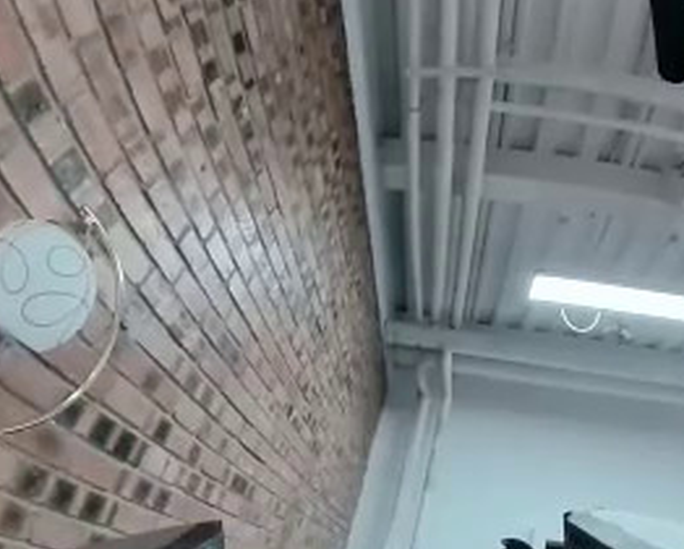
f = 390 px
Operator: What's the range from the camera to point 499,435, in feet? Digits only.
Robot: 8.9
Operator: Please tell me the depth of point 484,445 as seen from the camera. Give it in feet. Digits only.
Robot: 8.8
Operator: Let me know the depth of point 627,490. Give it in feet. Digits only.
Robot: 7.2
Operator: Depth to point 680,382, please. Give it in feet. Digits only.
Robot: 7.6
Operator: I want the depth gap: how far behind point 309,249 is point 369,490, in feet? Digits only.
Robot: 4.3
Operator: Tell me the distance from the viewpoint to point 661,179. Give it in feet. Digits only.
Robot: 5.8
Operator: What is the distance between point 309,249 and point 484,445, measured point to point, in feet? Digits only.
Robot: 7.3
